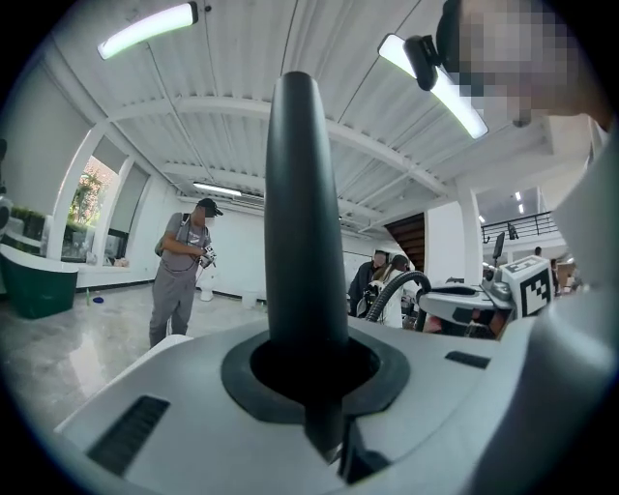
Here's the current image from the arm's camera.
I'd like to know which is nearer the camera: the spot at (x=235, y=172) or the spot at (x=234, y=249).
spot at (x=235, y=172)
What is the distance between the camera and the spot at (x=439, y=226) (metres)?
2.21
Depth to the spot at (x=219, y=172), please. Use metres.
2.59
